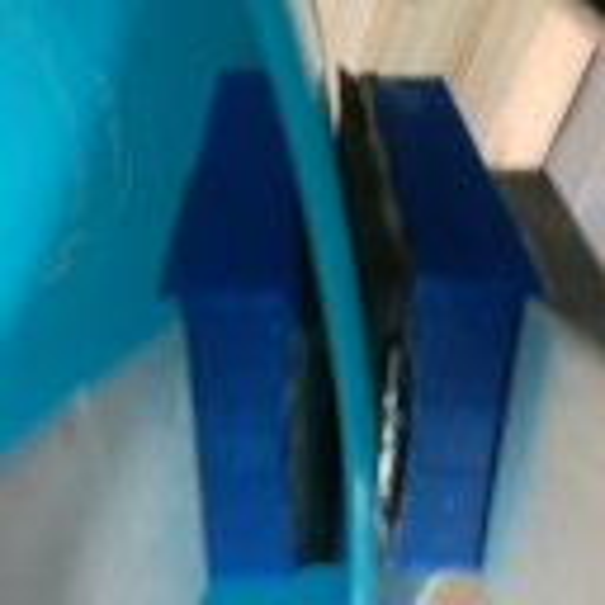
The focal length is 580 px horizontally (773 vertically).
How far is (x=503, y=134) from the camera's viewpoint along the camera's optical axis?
0.721 m

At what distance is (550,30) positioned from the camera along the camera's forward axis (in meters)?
0.680

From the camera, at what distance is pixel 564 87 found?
713mm

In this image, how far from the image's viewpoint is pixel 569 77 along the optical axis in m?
0.709

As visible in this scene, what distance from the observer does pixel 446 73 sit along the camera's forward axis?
0.674m

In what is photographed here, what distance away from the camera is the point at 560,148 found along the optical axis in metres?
0.727

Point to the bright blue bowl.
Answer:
(96,215)

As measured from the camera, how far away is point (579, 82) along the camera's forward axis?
0.710m

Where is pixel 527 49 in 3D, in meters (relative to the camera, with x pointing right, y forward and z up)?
(0.259, 0.683, 0.218)

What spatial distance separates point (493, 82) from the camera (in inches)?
27.19

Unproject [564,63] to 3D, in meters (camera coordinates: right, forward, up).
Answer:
(0.311, 0.700, 0.211)
